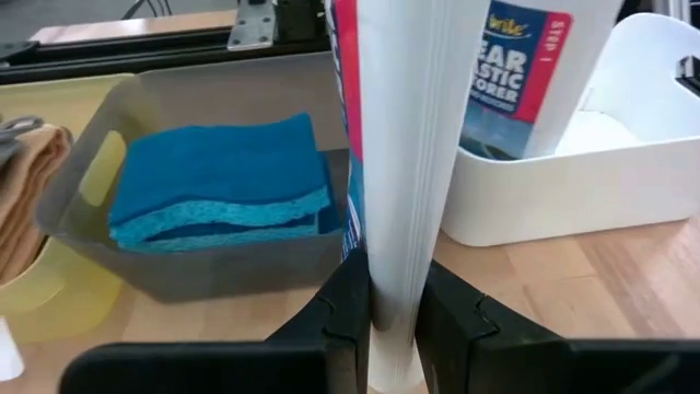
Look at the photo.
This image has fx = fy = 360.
Where would the towel at (x=224, y=185) land, top or bottom, once the image is given a quarter-turn clockwise?
top
When adding a border on one side to centre the white bottle at (x=545, y=34), which side gets the border, left or right?
right
